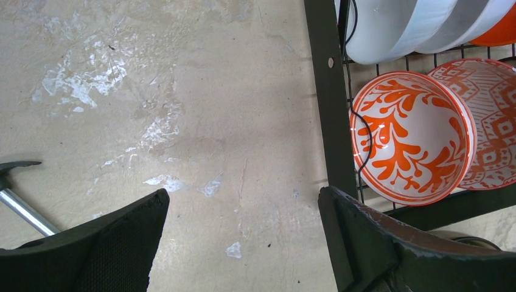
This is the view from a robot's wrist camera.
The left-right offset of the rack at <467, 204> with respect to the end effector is 21.4 cm right.
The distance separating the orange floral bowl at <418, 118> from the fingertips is 19.1 cm.
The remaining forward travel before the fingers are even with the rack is 5.2 cm.
